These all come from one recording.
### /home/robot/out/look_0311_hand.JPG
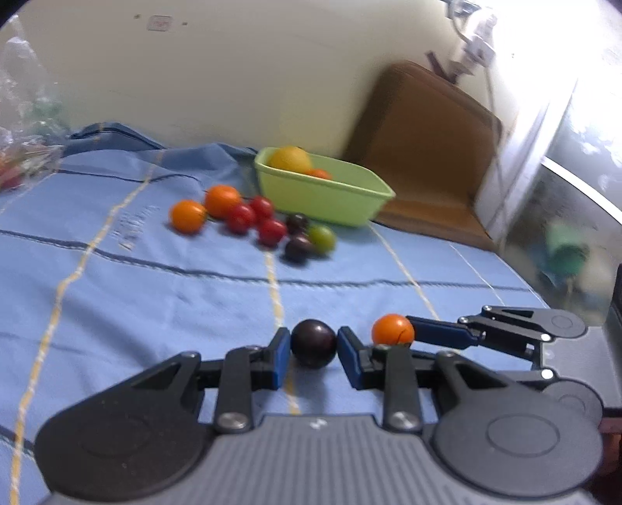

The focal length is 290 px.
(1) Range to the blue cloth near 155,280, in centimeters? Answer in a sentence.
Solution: The blue cloth near 155,280 appears at a camera distance of 18.4 cm.
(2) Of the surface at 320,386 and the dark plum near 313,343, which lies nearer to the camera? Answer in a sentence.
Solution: Of the surface at 320,386 and the dark plum near 313,343, the one in front from the camera's view is the dark plum near 313,343.
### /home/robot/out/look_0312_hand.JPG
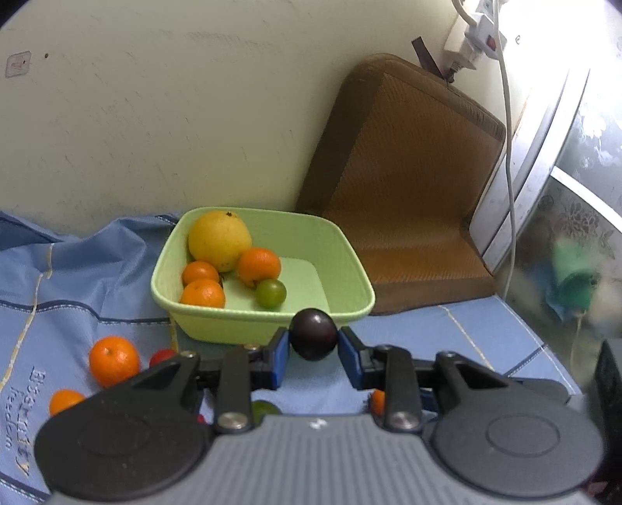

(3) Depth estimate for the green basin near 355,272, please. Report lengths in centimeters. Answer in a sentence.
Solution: Looking through the camera, the green basin near 355,272 is about 26.3 cm away.
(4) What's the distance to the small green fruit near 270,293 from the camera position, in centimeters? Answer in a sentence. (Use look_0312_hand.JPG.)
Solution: Looking through the camera, the small green fruit near 270,293 is about 24.8 cm away.
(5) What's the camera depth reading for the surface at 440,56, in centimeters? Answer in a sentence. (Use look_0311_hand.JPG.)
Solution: From the lens, the surface at 440,56 is about 38.6 cm away.
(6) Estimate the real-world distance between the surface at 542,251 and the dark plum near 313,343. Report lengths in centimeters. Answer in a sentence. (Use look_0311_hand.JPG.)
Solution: As the crow flies, the surface at 542,251 to the dark plum near 313,343 is 66.2 cm.
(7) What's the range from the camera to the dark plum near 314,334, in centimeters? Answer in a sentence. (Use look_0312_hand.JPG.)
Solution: Along the camera's viewing axis, the dark plum near 314,334 is 14.0 cm out.
